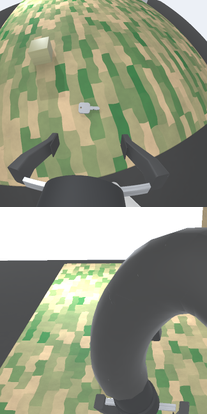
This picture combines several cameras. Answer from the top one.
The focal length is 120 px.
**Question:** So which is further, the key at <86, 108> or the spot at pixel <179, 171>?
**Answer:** spot at pixel <179, 171>

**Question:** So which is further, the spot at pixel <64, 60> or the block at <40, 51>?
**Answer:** spot at pixel <64, 60>

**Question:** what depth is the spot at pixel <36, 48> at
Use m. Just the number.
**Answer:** 0.227

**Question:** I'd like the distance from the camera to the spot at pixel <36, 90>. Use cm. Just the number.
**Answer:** 24.0

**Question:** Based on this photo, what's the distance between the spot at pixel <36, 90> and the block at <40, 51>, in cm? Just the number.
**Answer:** 9.8

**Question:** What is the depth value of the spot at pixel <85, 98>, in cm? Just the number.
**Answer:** 24.9

